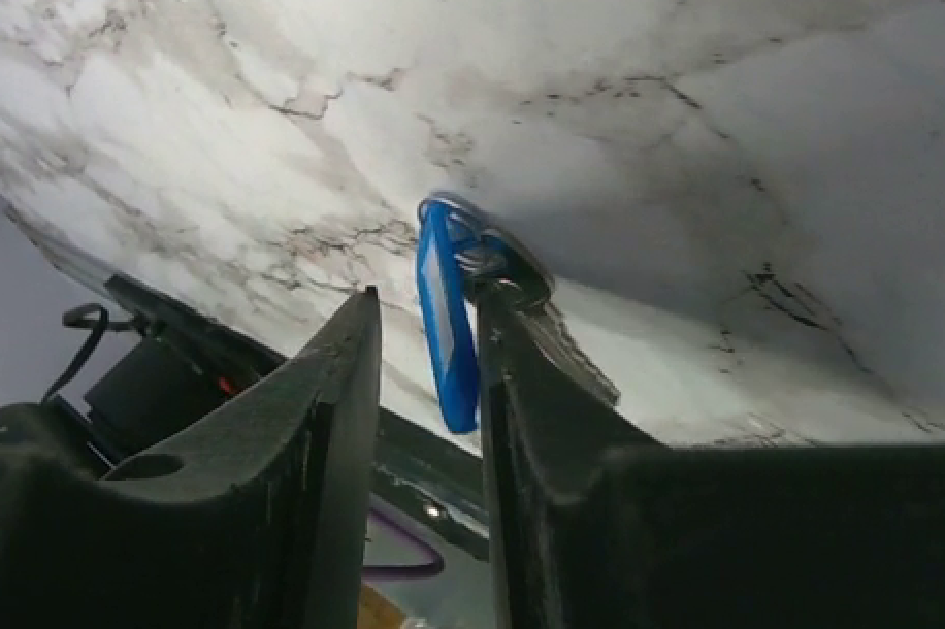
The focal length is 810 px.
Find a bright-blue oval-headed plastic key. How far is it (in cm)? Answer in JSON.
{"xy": [448, 335], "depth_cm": 14.9}
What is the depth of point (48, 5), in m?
0.23
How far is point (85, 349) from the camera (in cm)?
48.0
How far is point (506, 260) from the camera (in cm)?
15.7
